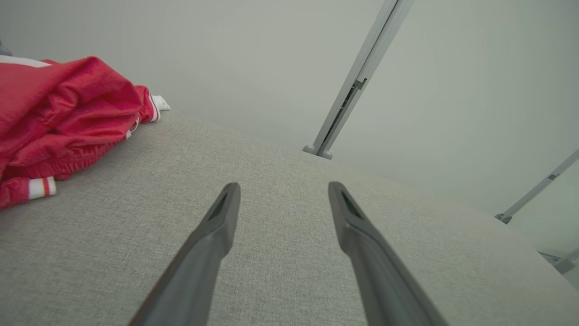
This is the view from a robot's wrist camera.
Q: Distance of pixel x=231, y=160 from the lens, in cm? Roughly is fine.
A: approx. 31 cm
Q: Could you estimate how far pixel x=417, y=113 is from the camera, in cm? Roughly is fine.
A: approx. 73 cm
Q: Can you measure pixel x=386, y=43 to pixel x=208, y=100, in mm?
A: approx. 536 mm
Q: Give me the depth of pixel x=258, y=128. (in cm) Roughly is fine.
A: approx. 74 cm
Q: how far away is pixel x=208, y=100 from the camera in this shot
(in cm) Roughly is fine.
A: approx. 69 cm
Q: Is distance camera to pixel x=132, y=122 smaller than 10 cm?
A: nope
